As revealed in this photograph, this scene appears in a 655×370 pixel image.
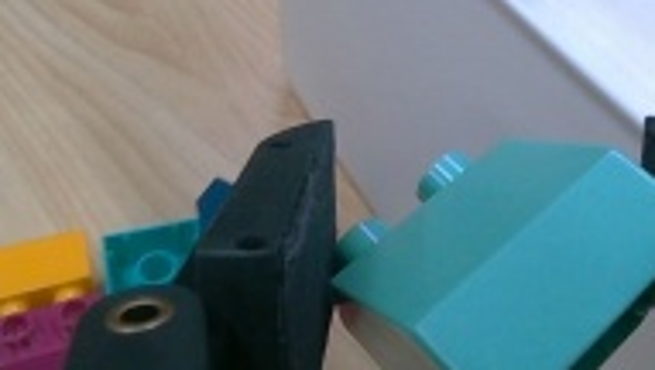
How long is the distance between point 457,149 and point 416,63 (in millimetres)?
27

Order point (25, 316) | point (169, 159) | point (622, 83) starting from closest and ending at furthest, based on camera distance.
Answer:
point (25, 316)
point (169, 159)
point (622, 83)

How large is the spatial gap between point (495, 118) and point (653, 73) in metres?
0.20

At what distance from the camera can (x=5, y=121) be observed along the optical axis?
1.061 feet

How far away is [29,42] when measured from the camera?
35.2 centimetres

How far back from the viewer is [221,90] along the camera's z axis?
0.34 metres

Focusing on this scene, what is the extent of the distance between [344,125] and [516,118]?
0.12 meters

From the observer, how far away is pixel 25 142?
317 millimetres

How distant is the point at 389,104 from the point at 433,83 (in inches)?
1.37

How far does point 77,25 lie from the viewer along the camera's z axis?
1.186 feet

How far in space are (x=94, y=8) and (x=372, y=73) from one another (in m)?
0.19

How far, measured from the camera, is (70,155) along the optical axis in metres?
0.31

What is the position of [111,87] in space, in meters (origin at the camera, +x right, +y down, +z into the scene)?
(-0.093, -0.043, 0.337)

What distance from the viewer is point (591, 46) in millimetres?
356

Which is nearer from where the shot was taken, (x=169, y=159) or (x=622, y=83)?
(x=169, y=159)

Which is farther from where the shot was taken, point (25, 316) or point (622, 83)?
point (622, 83)

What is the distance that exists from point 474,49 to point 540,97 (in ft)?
0.08

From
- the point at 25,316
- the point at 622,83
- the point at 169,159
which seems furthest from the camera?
the point at 622,83

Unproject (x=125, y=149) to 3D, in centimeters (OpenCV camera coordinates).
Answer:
(-8.1, -1.5, 31.7)

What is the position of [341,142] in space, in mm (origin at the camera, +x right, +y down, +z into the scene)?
(6, -17, 292)

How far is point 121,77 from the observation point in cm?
34.2

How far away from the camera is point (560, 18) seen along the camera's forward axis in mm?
367
